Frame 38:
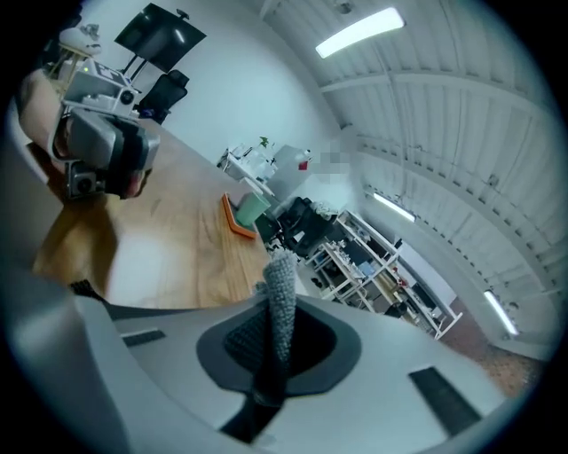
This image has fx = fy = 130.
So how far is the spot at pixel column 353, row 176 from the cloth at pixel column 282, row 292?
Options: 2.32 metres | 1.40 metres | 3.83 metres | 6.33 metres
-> 3.83 metres
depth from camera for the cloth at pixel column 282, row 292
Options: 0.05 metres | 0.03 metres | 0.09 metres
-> 0.09 metres
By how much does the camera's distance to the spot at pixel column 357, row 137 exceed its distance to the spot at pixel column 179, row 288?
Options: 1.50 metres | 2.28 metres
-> 2.28 metres
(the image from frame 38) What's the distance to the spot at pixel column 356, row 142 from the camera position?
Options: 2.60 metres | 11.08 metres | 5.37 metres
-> 2.60 metres
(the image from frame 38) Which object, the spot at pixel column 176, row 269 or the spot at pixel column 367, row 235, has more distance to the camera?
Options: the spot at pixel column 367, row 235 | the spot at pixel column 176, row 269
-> the spot at pixel column 367, row 235
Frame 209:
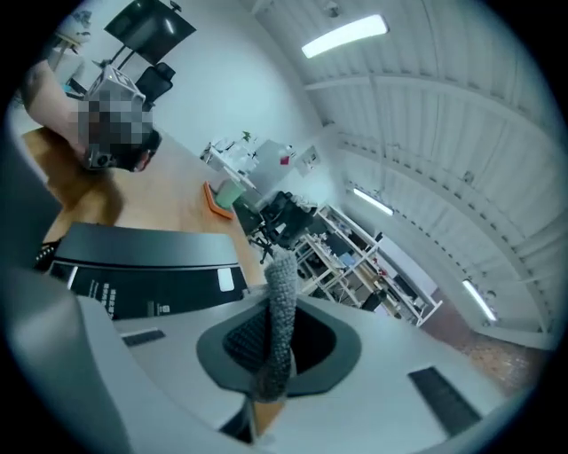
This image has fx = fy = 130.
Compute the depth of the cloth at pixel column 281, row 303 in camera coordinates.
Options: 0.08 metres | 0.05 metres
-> 0.08 metres
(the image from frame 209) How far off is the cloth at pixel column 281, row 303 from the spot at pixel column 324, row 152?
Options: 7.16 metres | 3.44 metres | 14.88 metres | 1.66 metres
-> 3.44 metres
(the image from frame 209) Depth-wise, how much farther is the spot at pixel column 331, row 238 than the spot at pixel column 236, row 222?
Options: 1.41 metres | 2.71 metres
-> 2.71 metres
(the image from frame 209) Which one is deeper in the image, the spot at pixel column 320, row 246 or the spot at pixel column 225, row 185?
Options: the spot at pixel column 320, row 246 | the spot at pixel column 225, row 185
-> the spot at pixel column 320, row 246
